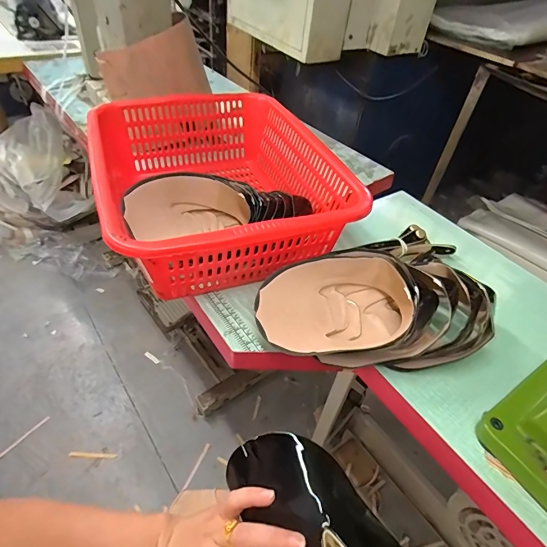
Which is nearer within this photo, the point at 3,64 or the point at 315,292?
the point at 315,292

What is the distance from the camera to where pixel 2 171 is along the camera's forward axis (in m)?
1.292

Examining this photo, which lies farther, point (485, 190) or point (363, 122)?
point (485, 190)

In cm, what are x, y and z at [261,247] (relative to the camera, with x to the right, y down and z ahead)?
(-1.5, -3.3, 47.1)

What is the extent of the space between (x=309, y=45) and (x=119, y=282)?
3.375 ft

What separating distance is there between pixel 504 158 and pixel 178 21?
1863mm

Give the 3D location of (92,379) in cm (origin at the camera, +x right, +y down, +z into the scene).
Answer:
(-55.9, 32.9, 116.3)

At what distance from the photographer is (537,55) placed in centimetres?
109.0

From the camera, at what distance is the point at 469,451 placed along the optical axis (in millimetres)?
404

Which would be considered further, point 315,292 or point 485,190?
point 485,190

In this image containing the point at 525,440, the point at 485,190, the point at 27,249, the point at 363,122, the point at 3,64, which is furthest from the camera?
the point at 485,190

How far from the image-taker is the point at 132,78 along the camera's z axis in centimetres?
68.0

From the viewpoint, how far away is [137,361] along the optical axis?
4.075 feet

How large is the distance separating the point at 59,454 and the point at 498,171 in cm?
225.9

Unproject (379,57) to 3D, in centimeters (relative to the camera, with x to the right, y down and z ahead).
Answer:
(32.7, -66.3, 115.7)

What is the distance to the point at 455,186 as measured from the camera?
2.089 metres

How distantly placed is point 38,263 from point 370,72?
136.6cm

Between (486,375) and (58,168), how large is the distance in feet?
4.533

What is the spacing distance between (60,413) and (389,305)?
3.289 feet

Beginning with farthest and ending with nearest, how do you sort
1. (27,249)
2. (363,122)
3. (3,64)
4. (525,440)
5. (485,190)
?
(485,190) > (27,249) > (363,122) > (3,64) > (525,440)

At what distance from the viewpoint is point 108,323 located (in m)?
1.301

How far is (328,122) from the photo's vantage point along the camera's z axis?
1.484 metres

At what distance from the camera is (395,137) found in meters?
1.502
